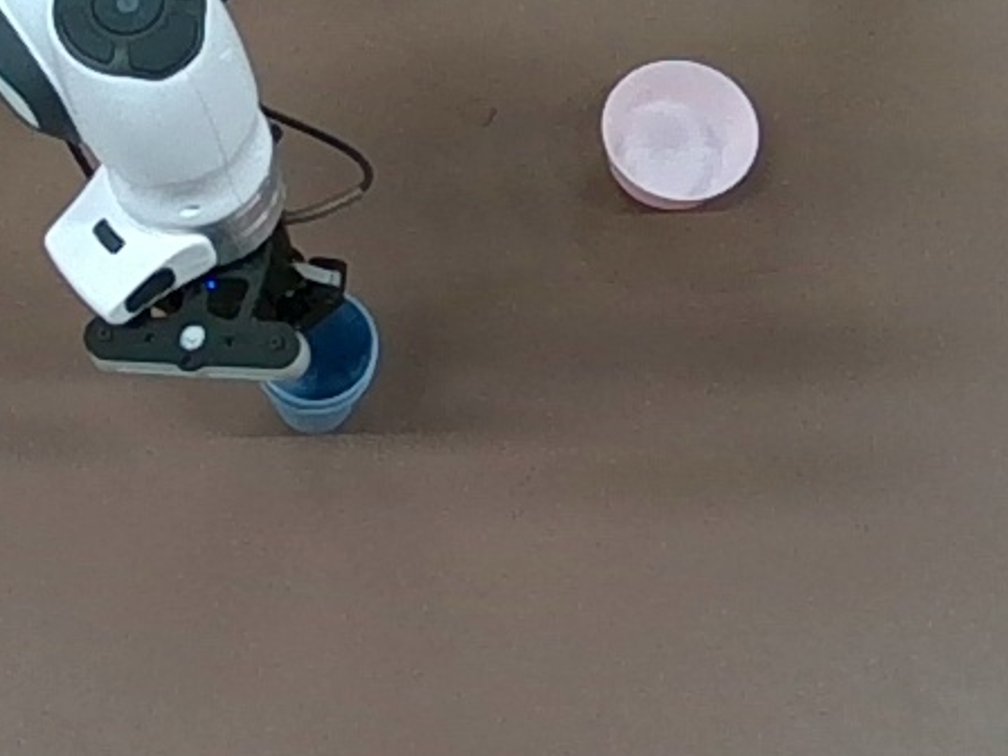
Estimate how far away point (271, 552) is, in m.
1.078
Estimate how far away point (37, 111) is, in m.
0.721
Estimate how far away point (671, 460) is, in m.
1.095
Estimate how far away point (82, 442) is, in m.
1.111
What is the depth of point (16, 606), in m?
1.069
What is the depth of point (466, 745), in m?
1.025
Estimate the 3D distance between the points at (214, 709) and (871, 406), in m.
0.531
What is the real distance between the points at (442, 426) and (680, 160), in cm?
29.1
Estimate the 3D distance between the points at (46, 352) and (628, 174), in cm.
47.6
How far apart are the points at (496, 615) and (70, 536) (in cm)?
31.3
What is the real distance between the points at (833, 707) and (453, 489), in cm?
30.1
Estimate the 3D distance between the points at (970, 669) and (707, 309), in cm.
31.2
